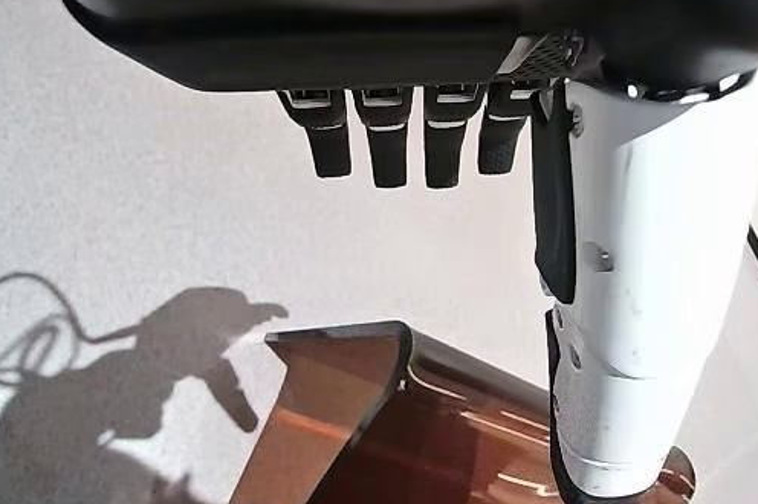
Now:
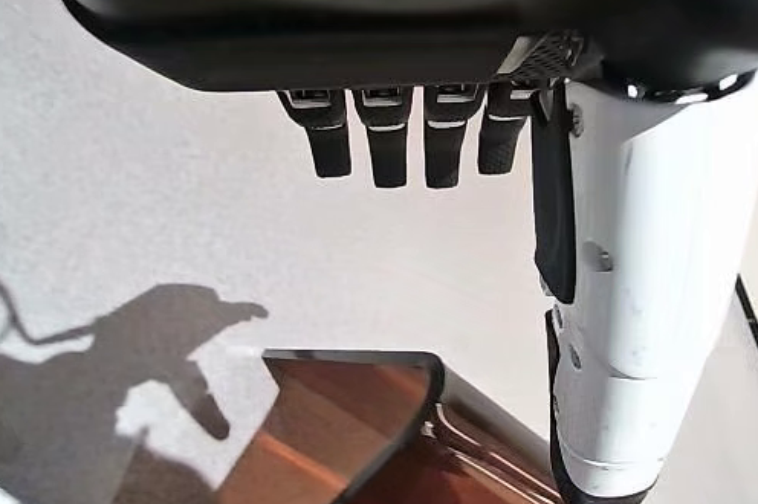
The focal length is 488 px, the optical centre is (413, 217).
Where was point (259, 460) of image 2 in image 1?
[279, 433]
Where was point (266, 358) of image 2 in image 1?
[269, 341]
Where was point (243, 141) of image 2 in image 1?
[208, 137]
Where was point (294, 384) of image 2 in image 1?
[299, 361]
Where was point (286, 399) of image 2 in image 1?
[295, 375]
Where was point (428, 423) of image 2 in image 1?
[401, 385]
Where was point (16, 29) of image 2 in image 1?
out of view
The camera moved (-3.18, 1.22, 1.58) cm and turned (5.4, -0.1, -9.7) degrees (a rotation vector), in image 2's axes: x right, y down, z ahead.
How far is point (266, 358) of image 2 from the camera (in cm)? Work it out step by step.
Same point in image 1: (269, 341)
Lens distortion: small
With the camera's turn undone = (269, 341) rotated by (-5.4, 0.1, 9.7) degrees = (243, 364)
Shift in x = 243 - 266 = -23 px
Pixels from centre = 243 - 413 = -170 px
Depth = (focal length * move right - pixels from centre * move ahead) / shift = (488 * (-3.18) - (-170) * 1.58) / (-23) = (-1551.84 - (-268.6)) / (-23) = -1283.24 / (-23) = 55.8 cm
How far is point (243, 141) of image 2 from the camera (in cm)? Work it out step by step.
Same point in image 1: (208, 137)
Lens distortion: small
With the camera's turn undone = (208, 137) rotated by (-5.4, 0.1, 9.7) degrees = (224, 151)
Shift in x = 224 - 243 = -19 px
Pixels from centre = 224 - 413 = -189 px
Depth = (focal length * move right - pixels from centre * move ahead) / shift = (488 * (-3.18) - (-189) * 1.58) / (-19) = (-1551.84 - (-298.62)) / (-19) = -1253.22 / (-19) = 66.0 cm
